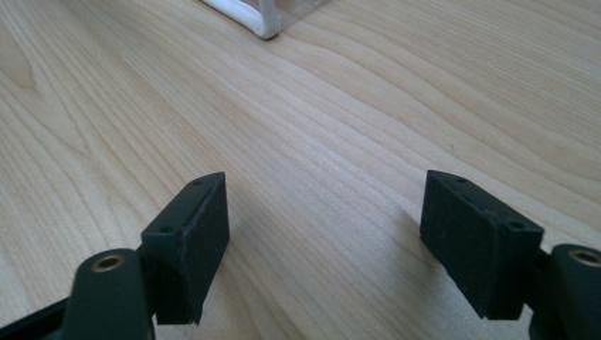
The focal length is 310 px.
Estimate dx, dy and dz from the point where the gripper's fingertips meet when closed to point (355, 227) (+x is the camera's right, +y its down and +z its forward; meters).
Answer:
(0.010, 0.013, -0.006)

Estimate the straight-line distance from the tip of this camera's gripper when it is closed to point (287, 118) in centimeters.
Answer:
3.7

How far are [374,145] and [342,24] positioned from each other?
7.9cm

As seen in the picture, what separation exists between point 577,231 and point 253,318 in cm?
11.2

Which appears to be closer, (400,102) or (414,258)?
(414,258)

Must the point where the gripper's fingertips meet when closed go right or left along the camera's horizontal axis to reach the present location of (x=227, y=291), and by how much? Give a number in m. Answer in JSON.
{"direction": "left", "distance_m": 0.031}

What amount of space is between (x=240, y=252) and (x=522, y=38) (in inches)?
6.80

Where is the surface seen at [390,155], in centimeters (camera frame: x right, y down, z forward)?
(3.6, -0.6, 12.1)

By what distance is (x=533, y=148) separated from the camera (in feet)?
0.40

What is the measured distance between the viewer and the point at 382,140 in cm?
12.4

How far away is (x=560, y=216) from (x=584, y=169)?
26 millimetres

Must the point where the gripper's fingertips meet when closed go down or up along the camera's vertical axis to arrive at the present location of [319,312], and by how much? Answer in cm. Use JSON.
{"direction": "down", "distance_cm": 3.6}

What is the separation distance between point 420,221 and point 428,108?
54mm

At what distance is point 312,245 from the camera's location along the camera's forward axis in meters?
0.10

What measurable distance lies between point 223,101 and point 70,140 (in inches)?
2.51

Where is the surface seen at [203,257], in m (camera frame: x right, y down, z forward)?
(-0.022, 0.020, 0.070)

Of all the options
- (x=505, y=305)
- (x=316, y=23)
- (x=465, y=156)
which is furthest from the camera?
(x=316, y=23)

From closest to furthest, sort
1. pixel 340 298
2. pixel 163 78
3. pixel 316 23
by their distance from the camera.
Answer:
pixel 340 298 < pixel 163 78 < pixel 316 23

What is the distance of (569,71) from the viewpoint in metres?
0.14

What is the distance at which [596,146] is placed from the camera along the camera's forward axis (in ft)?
0.40

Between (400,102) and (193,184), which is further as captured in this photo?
(400,102)

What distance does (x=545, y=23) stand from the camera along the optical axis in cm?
16.3

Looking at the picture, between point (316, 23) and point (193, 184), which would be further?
point (316, 23)

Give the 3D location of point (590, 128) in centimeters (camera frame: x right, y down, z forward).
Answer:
(12.0, -1.7, 12.7)

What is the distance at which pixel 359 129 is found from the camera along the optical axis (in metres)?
0.13

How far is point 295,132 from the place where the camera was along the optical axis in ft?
0.42

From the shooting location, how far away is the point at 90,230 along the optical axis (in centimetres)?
10.6
